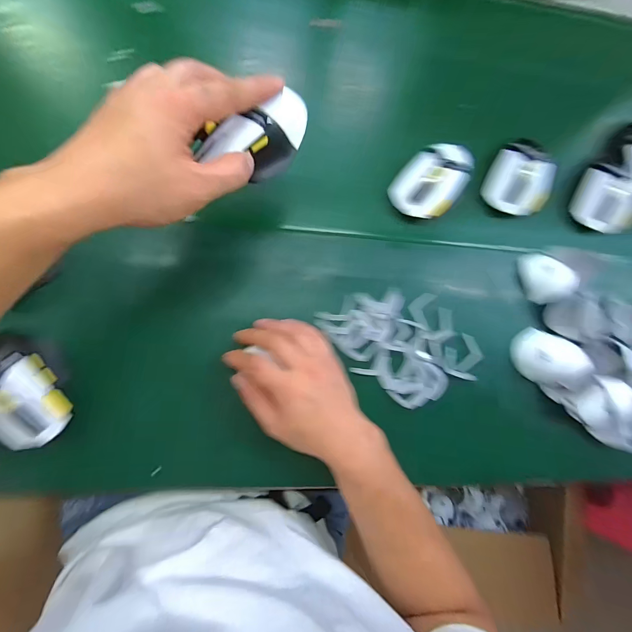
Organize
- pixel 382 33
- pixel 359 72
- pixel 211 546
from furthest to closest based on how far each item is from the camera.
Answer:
pixel 359 72 > pixel 382 33 > pixel 211 546

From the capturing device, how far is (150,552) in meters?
0.315

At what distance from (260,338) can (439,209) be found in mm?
269

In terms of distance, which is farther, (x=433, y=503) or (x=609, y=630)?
(x=609, y=630)

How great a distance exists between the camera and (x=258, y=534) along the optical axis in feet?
1.163

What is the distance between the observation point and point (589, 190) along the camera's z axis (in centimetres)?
42.8

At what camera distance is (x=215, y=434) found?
45.0 cm

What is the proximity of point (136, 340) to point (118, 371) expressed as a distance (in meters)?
0.044

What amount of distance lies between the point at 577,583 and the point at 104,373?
5.441 feet

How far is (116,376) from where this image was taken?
0.396m

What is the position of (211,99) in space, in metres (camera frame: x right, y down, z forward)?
(-0.071, -0.148, 0.217)

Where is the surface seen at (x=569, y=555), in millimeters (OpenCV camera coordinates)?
(897, 846, 1120)

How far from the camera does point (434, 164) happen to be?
388 mm

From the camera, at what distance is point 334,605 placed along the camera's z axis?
0.289 metres

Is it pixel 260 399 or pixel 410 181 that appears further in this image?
pixel 410 181

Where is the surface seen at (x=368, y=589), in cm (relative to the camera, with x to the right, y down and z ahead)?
(5.2, 27.0, 31.3)

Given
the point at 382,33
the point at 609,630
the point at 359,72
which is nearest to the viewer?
the point at 382,33

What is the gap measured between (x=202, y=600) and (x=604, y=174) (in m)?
0.669

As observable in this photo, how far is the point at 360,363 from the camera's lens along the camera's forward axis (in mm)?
381

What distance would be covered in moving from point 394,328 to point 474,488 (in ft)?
2.271

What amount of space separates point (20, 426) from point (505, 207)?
599 millimetres

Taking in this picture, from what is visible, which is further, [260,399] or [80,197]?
[260,399]

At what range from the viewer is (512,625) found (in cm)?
128.3
